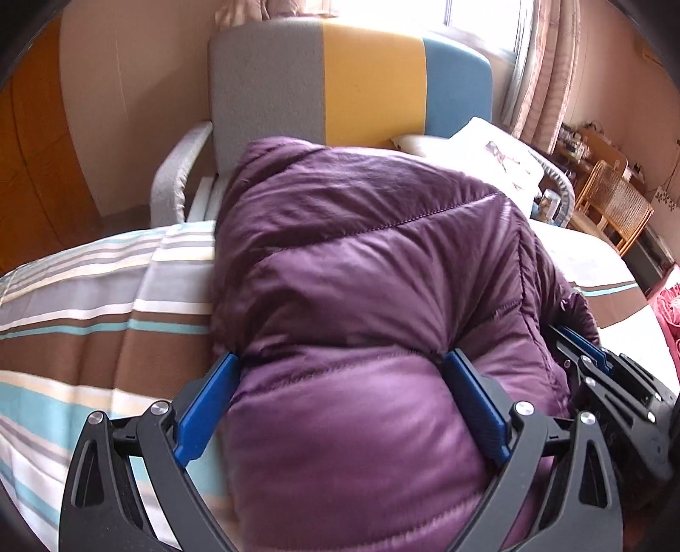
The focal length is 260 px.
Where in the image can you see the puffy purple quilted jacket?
(x=361, y=255)
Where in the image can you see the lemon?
not in the image
